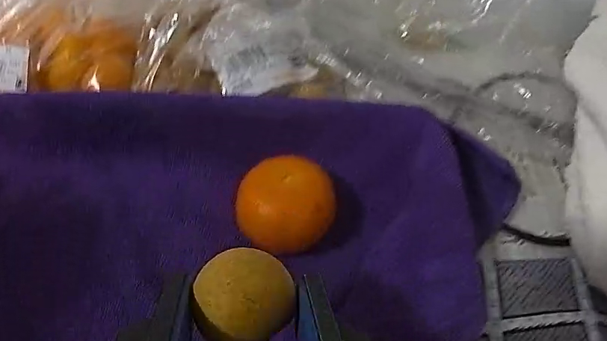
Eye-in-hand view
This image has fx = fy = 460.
true width of the yellowish fruit at pixel [244, 295]: 2.7 cm
camera proximity the yellowish fruit at pixel [244, 295] vs the purple towel: the yellowish fruit
